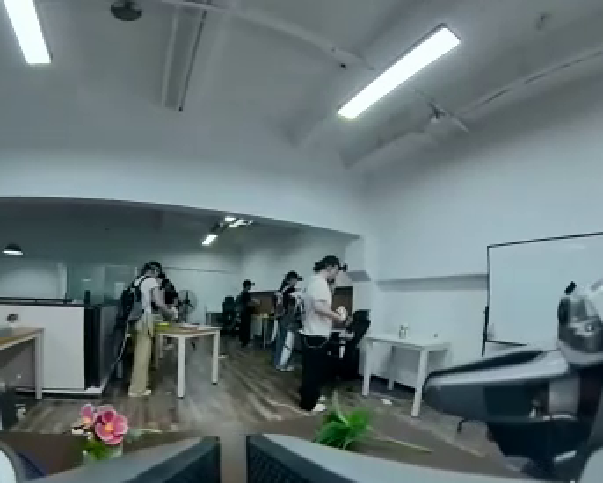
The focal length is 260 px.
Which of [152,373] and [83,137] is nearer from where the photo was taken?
[83,137]

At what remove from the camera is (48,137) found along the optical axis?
6.721 feet

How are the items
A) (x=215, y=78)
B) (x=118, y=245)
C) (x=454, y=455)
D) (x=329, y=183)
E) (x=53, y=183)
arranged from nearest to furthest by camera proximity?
(x=454, y=455) < (x=53, y=183) < (x=215, y=78) < (x=329, y=183) < (x=118, y=245)

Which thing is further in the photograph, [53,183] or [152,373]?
[152,373]

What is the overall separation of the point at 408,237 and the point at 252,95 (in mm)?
2494

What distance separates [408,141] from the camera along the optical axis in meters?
3.281

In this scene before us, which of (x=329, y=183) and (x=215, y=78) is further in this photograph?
(x=329, y=183)

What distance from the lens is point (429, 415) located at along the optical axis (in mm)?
2320

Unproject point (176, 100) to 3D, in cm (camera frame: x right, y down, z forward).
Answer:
(-131.4, -168.1, 275.5)

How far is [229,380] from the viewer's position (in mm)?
3048

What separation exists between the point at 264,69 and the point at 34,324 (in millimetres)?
3432

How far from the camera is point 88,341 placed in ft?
6.229

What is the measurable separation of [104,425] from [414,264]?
347.7cm

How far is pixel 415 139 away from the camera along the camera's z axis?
3224 millimetres

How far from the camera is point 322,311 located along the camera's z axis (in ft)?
8.046

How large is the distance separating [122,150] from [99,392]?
2.620 metres

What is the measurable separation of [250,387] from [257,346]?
2635mm

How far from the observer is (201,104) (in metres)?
2.982

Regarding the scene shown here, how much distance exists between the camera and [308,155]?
3.713 meters

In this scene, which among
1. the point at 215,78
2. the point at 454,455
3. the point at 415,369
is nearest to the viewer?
the point at 454,455

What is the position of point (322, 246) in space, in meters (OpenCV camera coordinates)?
(0.382, 0.091, 4.941)

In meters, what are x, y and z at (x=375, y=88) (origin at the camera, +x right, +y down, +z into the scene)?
(0.623, -1.227, 2.132)

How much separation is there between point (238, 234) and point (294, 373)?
315.1 cm
